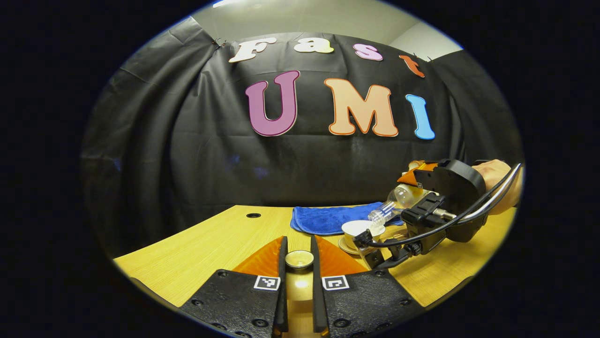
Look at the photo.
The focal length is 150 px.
Euclidean distance the yellow teacup at [356, 231] to the wooden table at [211, 244] ... 0.309 meters
the yellow teacup at [356, 231] depth value ... 0.247 meters
the folded blue cloth at [328, 218] ↔ the spot at [207, 162] distance ... 0.554 meters
closer to camera (the wooden table at [211, 244] vs the folded blue cloth at [328, 218]) ... The wooden table
farther of the spot at [200, 266] and the spot at [207, 162] ... The spot at [207, 162]
depth of the spot at [330, 237] ... 0.324 meters
